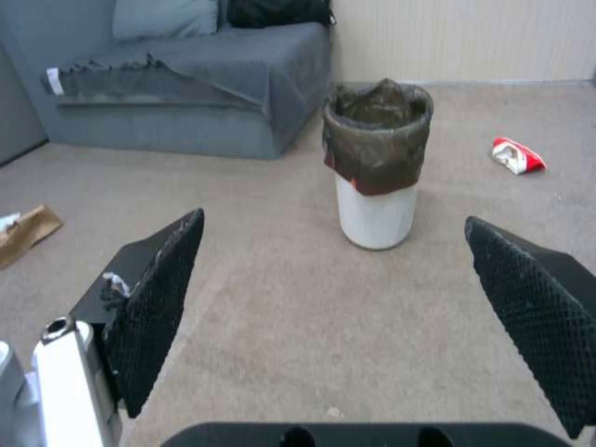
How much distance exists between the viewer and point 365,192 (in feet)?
2.31

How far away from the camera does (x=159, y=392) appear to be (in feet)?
1.88

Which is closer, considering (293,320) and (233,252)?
(293,320)

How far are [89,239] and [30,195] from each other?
526 millimetres

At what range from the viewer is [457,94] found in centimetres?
142.2

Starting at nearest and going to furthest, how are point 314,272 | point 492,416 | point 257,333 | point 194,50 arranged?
point 492,416 → point 257,333 → point 314,272 → point 194,50

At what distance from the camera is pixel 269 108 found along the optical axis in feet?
3.48

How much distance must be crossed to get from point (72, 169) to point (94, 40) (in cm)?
63.8

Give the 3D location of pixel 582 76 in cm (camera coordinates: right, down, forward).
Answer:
(126.4, -50.7, 134.3)

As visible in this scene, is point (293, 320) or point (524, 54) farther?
point (524, 54)

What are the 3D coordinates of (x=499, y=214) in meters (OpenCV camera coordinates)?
(0.541, -0.026, 0.812)

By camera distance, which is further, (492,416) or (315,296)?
(315,296)

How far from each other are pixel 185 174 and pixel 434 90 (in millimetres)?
1201

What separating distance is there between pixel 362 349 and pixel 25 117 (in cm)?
193.1

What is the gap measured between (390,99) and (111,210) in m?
0.97

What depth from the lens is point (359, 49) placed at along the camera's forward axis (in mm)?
1613

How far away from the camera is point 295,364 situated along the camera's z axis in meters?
0.58

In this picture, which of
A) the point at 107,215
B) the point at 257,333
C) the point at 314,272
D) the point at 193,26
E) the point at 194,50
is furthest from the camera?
the point at 193,26

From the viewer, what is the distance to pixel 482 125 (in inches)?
46.33

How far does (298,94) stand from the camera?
42.62 inches

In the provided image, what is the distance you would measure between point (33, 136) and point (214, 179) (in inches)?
48.48

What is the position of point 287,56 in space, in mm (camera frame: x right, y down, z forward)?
(-36, -459, 1083)

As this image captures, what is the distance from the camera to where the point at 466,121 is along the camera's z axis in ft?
3.97
